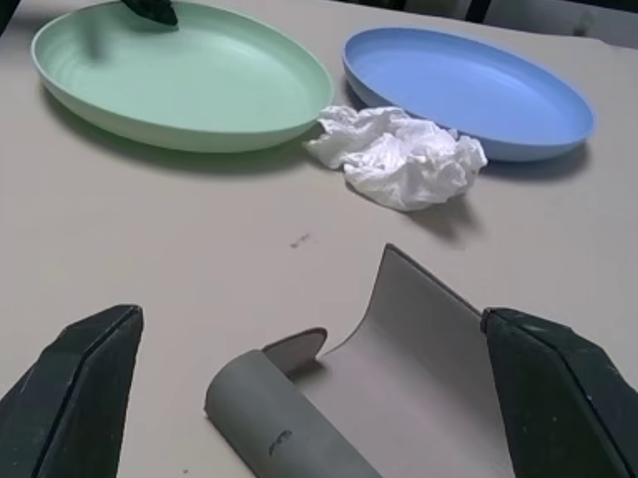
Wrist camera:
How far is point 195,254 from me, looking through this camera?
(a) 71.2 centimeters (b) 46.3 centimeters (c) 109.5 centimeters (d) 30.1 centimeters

d

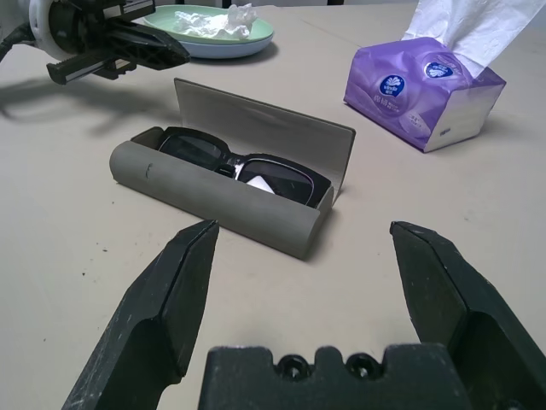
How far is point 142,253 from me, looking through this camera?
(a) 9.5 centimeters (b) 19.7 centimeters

b

